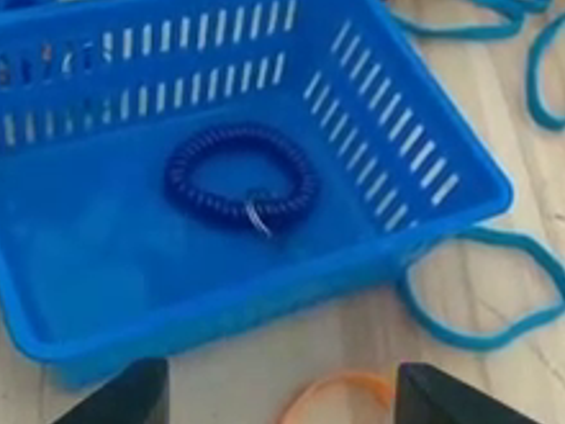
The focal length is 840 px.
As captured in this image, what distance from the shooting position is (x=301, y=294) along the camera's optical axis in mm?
258

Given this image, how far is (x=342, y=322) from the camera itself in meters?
0.283

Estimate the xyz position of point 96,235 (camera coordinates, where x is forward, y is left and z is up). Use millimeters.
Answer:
(276, 63, -8)

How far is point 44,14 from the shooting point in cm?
25.2

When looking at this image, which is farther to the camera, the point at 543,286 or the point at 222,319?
the point at 543,286

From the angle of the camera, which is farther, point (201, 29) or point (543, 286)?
point (543, 286)

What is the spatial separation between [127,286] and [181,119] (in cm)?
7.5

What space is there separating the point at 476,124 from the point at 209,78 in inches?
4.61

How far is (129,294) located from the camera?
26.7cm

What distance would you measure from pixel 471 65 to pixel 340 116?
91mm

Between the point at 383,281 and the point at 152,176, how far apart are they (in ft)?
0.292

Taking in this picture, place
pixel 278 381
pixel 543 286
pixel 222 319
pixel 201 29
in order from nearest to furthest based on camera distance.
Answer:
1. pixel 222 319
2. pixel 278 381
3. pixel 201 29
4. pixel 543 286

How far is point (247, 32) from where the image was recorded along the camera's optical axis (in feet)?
0.986

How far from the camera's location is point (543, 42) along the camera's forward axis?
391 millimetres

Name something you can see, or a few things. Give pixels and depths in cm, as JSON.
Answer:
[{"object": "blue tray", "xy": [173, 271], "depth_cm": 27.6}]

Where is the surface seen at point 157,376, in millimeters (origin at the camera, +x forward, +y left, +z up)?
(97, 15, -19)

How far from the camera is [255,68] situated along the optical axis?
1.035 ft

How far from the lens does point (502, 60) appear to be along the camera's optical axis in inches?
14.96
